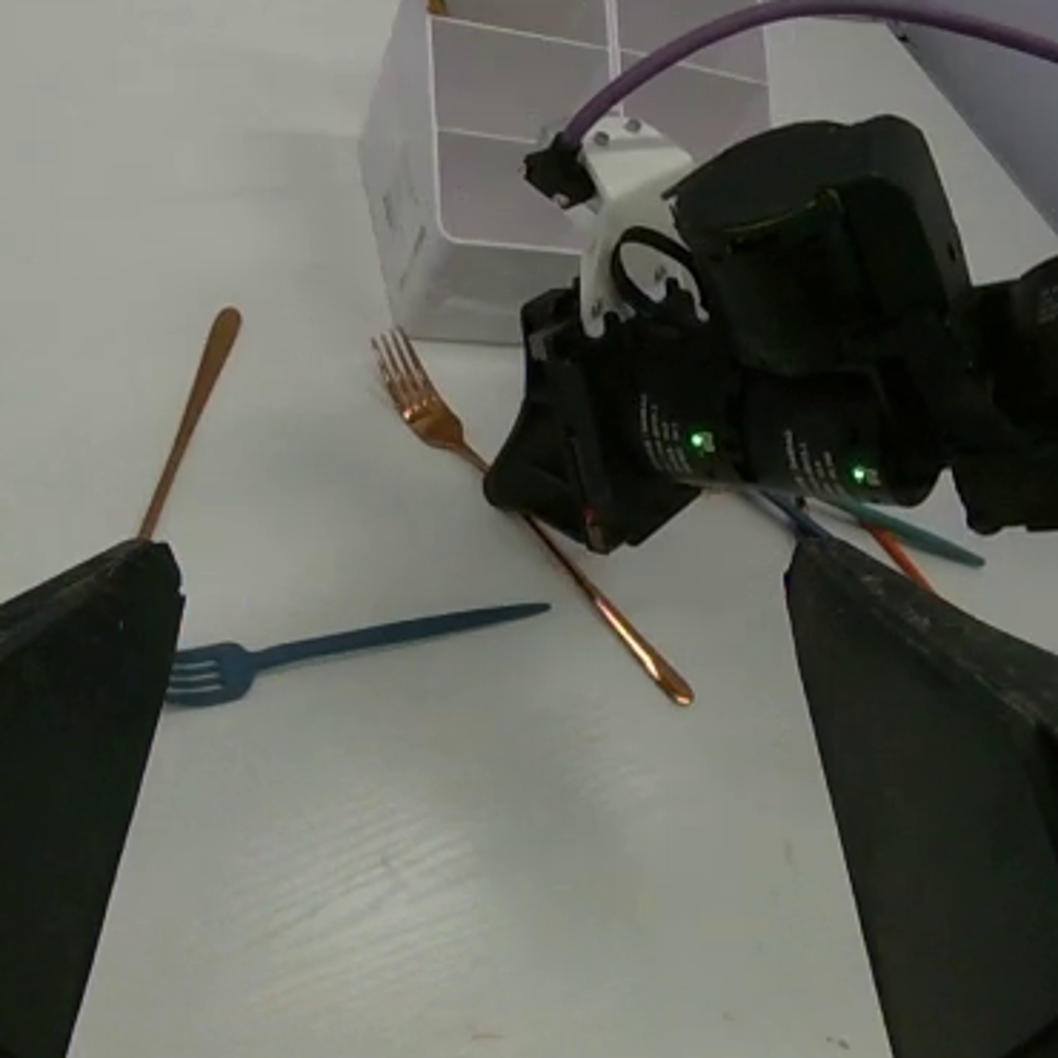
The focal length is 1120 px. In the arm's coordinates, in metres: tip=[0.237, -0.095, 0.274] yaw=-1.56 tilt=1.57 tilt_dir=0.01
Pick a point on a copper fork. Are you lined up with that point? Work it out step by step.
Copper fork: at (418, 401)
Spot straight below the gripper: (195, 994)
Offset right in the picture ~ 0.057 m
Offset up in the picture ~ 0.256 m
Picture right, in the arm's axes = (cos(yaw), sin(yaw)) = (cos(-1.56), sin(-1.56)) = (0.011, -1.000)
Picture up, in the arm's axes = (-sin(yaw), cos(yaw)) = (1.000, 0.011)
Move = offset right * picture right + offset up * picture up = 0.057 * (0.011, -1.000) + 0.256 * (1.000, 0.011) = (0.257, -0.054) m
Target = tip + move = (0.237, -0.095) + (0.257, -0.054) = (0.494, -0.149) m
Length of the move = sqrt(0.257**2 + (-0.054)**2) = 0.263 m
Lined up (within 0.02 m)? 0.263 >= 0.02, so no
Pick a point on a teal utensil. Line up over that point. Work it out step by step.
Teal utensil: at (210, 673)
Spot straight below the gripper: (195, 994)
Offset right in the picture ~ -0.014 m
Offset up in the picture ~ 0.106 m
Picture right, in the arm's axes = (cos(yaw), sin(yaw)) = (cos(-1.56), sin(-1.56)) = (0.011, -1.000)
Picture up, in the arm's axes = (-sin(yaw), cos(yaw)) = (1.000, 0.011)
Move = offset right * picture right + offset up * picture up = -0.014 * (0.011, -1.000) + 0.106 * (1.000, 0.011) = (0.106, 0.015) m
Target = tip + move = (0.237, -0.095) + (0.106, 0.015) = (0.343, -0.080) m
Length of the move = sqrt(0.106**2 + 0.015**2) = 0.107 m
Lined up before moving (within 0.02 m)? 0.107 >= 0.02, so no
